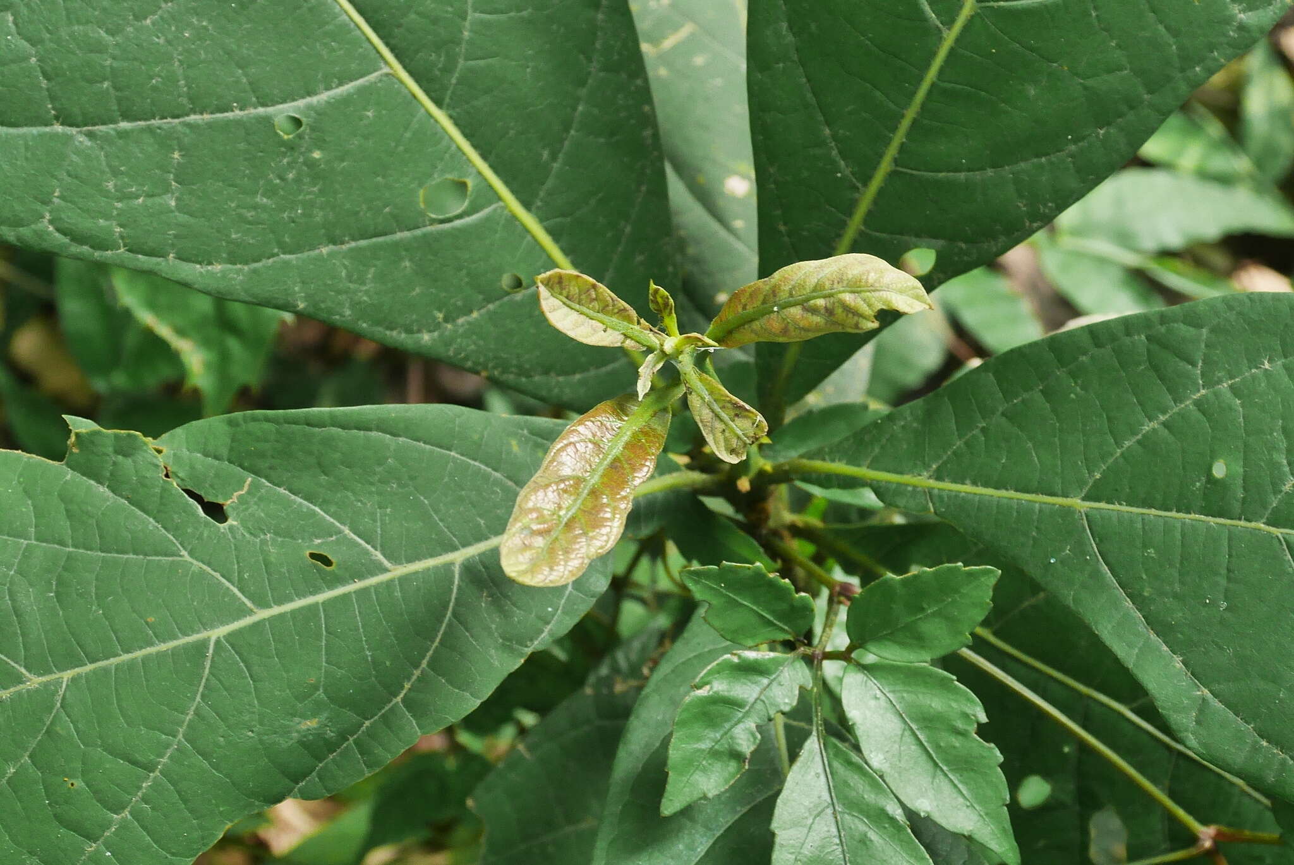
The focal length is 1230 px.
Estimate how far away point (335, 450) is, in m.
0.291
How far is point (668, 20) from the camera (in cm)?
40.0
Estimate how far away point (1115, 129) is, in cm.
29.0
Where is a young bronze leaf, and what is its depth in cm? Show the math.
Pixel: (817, 301)
Endpoints: (711, 324), (918, 282)
Span in pixels = sqrt((918 - 711)^2 + (324 - 282)^2) = 211 px
Actual span ≈ 4.3 cm
Distance = focal length * actual span / span in pixels = 1230 * 4.3 / 211 = 25.1 cm
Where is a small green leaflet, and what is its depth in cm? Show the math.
Pixel: (728, 721)
Endpoints: (660, 810), (780, 654)
Span in pixels = sqrt((780 - 660)^2 + (810 - 654)^2) = 197 px
Actual span ≈ 4.3 cm
Distance = focal length * actual span / span in pixels = 1230 * 4.3 / 197 = 26.8 cm
